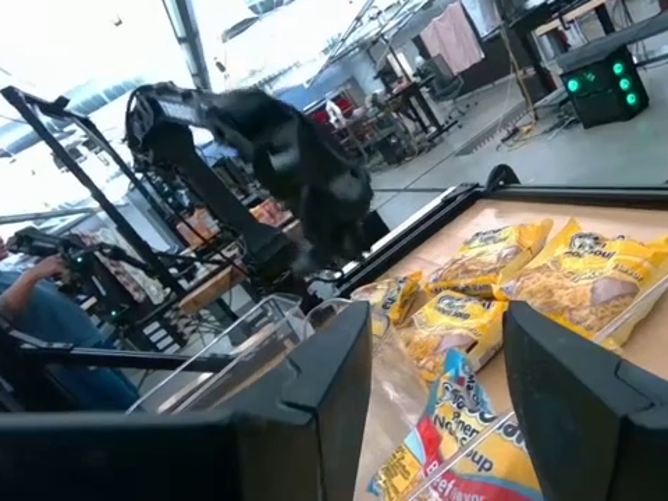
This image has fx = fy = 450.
What about the yellow packet @ 497,251, within 0.93 m of the jaw tips? Answer yes or no.
Answer:
Yes.
